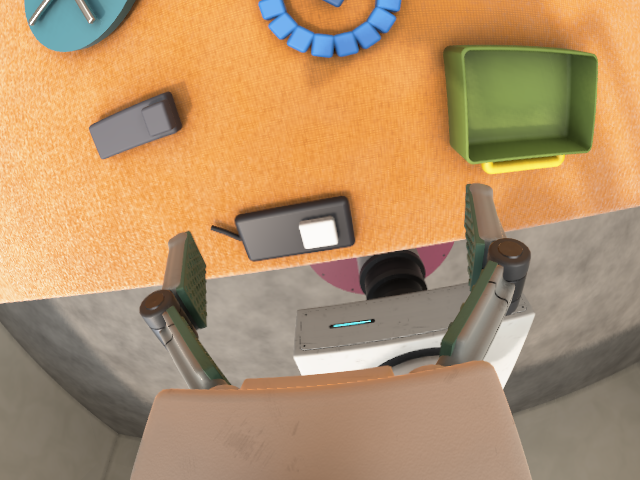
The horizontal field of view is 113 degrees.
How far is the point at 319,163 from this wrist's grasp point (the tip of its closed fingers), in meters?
0.157

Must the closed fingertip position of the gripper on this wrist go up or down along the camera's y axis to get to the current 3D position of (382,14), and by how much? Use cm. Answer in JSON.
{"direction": "up", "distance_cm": 17.3}

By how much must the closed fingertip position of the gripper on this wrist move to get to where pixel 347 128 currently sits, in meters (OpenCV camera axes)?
(0.021, -0.095, 0.123)

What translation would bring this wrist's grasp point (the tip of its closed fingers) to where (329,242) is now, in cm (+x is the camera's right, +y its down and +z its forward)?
(0.6, 0.9, 16.4)

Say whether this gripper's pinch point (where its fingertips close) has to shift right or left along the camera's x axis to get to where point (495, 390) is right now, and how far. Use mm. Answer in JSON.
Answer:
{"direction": "right", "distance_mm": 29}

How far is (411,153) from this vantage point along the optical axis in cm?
29.3

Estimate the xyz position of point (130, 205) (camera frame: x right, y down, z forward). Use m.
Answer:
(-0.216, -0.039, 0.324)

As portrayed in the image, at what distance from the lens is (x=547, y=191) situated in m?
0.310

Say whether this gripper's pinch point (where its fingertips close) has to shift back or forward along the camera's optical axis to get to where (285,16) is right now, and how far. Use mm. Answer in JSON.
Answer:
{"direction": "forward", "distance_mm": 55}

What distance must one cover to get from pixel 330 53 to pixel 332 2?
43 mm

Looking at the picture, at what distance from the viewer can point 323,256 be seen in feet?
1.188

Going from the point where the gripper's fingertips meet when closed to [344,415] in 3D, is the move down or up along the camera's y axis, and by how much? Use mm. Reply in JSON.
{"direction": "down", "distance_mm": 39}

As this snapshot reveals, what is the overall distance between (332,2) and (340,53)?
44 millimetres

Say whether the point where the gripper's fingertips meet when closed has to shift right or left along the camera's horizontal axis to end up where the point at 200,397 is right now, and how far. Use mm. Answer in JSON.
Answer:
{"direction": "left", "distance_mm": 29}

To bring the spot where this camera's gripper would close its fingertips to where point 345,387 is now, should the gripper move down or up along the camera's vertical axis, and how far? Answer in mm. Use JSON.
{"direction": "down", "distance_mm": 35}

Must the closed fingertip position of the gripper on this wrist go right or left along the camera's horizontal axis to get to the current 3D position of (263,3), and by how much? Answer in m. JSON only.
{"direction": "left", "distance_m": 0.048}

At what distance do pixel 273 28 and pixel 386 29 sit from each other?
9.1cm

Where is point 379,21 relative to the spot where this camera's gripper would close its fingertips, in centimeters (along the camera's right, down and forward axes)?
(4.4, -16.8, 5.6)

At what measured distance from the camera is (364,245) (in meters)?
0.354

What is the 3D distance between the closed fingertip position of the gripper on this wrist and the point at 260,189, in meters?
0.175
